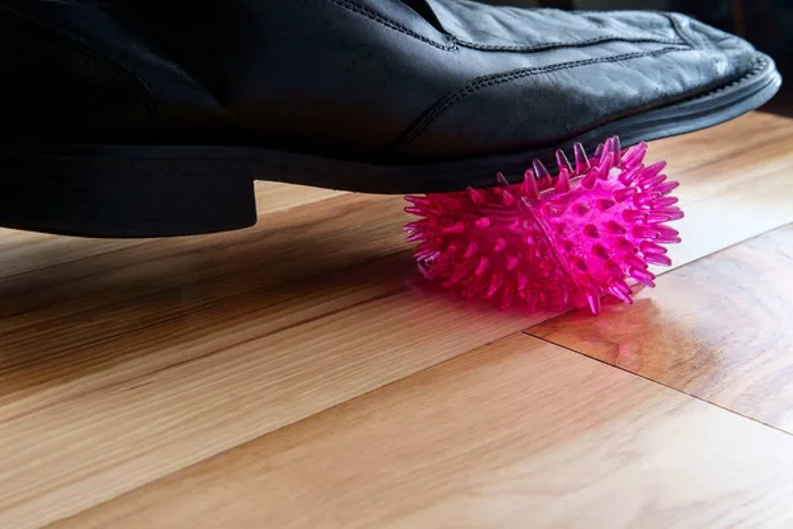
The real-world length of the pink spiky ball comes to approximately 9.2 centimetres.
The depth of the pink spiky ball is 48.6 centimetres.
